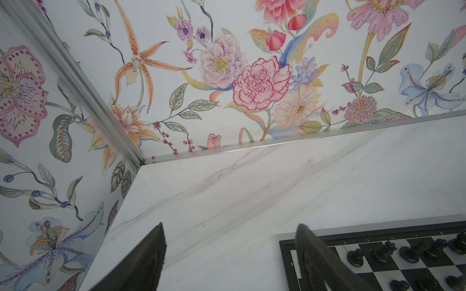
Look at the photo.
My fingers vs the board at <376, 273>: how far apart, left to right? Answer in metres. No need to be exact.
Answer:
Approximately 0.21 metres right.
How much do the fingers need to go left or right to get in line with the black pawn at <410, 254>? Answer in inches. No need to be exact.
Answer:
For the black pawn at <410, 254>: 10 inches right.
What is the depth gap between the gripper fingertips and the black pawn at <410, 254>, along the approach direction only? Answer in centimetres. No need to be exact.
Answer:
Still 8 centimetres.
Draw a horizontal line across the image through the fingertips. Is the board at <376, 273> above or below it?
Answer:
In the image, the board at <376, 273> is below the fingertips.
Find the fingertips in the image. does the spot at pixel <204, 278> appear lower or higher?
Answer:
In the image, the spot at pixel <204, 278> appears lower than the fingertips.
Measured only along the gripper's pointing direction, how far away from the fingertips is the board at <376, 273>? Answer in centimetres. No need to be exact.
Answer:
7 centimetres along the approach axis.
